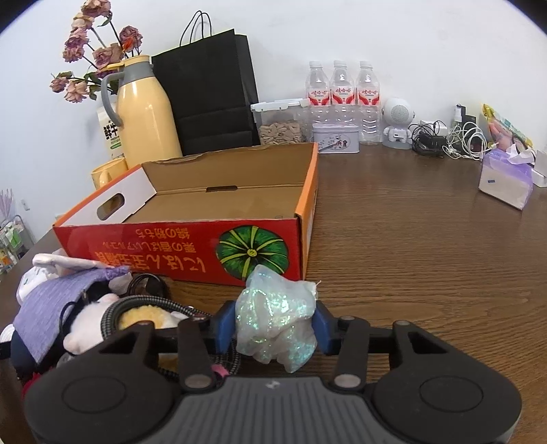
The camera is separated from pixel x=122, y=71 by 15.4 in.
Of pixel x=281, y=162 and pixel x=218, y=72, the shallower in depth is pixel x=281, y=162.
Between pixel x=132, y=143 and pixel x=379, y=241, the greater distance from the camera belongs to pixel x=132, y=143.
From pixel x=407, y=410 to pixel x=281, y=162 it is 14.8 in.
Seen from the camera, pixel x=407, y=410 lies at a depth of 1.6 in.
The distance from the camera to pixel x=431, y=251 comes out to 9.2 in.
The distance separating pixel x=379, y=241 and pixel x=132, y=143 is roughly 21.0 in.
